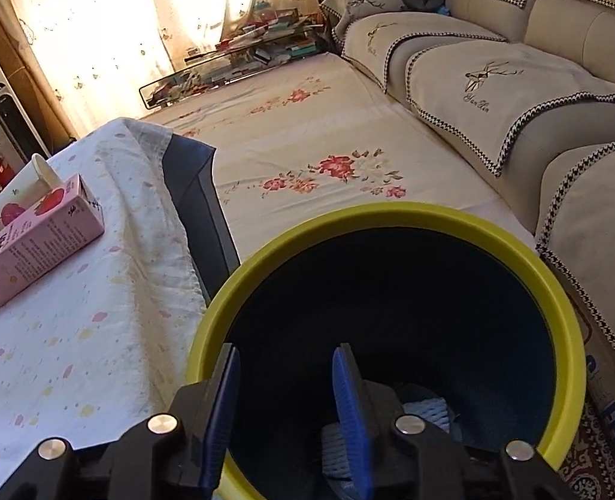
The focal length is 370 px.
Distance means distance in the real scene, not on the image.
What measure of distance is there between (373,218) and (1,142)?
8.561 ft

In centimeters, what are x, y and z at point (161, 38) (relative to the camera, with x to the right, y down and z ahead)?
(-102.2, -155.2, 219.6)

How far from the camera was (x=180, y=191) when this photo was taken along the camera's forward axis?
1.469 ft

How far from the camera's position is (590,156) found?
0.55m

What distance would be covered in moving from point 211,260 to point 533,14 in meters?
1.46

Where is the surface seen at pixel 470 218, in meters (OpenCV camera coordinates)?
(0.113, -0.022, 0.237)

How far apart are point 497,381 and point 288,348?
163 mm

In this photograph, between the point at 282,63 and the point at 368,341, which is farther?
the point at 282,63

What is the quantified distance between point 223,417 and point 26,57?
3.10 m

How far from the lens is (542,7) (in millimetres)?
944

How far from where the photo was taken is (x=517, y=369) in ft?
0.69

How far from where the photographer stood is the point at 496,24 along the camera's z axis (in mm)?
1224

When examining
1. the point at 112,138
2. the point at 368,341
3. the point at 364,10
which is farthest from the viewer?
the point at 364,10

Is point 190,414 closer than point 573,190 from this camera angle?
Yes

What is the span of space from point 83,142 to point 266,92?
5.352 ft

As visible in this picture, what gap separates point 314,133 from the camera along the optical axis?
53.74 inches

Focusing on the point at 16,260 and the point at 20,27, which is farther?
the point at 20,27

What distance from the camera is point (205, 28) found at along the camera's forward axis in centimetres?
222.9

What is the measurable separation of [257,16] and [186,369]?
2.68 metres

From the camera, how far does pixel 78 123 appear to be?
232.6 centimetres

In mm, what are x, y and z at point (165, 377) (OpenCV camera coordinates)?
(-80, 72, 189)

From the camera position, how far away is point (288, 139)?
1374 mm

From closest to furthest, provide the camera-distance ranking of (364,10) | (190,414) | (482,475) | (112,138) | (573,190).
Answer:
(482,475) < (190,414) < (112,138) < (573,190) < (364,10)
